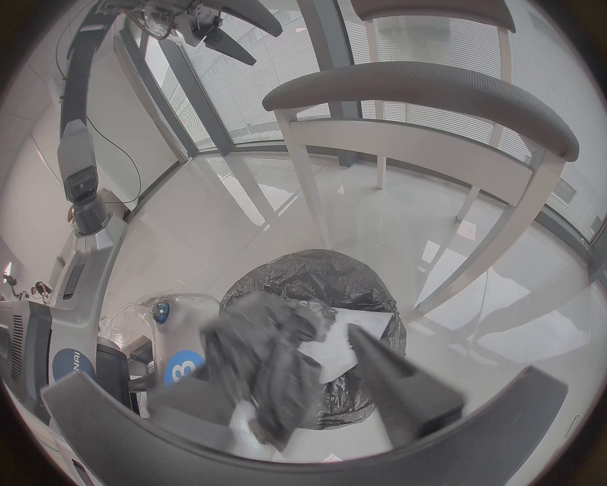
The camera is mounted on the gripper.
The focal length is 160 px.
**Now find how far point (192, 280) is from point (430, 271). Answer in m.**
0.855 m

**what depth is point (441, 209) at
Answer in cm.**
I'd say 46.3 cm.

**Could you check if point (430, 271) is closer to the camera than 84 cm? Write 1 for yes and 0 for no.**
1

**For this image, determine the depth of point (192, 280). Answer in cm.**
Point (192, 280) sits about 61.4 cm away.

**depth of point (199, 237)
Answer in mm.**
770 mm, roughly.

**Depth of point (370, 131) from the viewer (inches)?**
Point (370, 131) sits about 5.9 in away.

